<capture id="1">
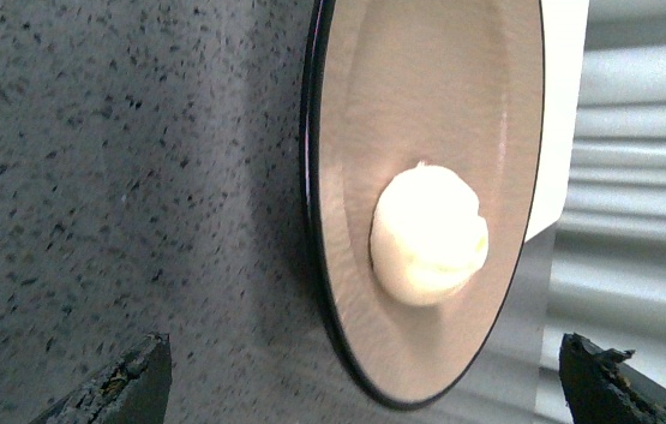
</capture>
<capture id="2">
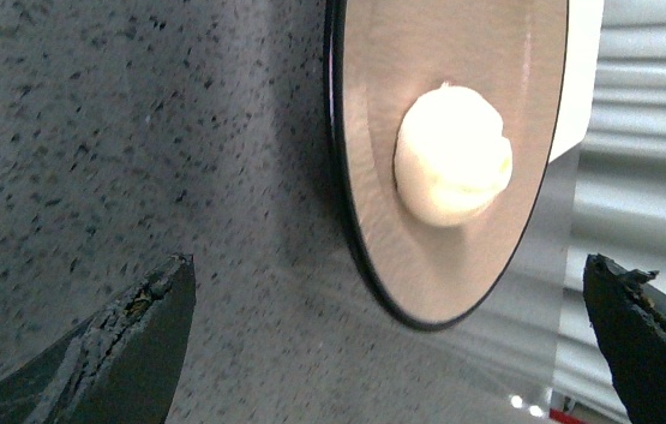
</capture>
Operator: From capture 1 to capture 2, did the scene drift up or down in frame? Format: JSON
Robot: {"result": "up"}
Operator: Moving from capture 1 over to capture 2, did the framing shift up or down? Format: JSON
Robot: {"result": "down"}
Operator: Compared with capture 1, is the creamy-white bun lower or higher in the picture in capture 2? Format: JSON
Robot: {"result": "higher"}
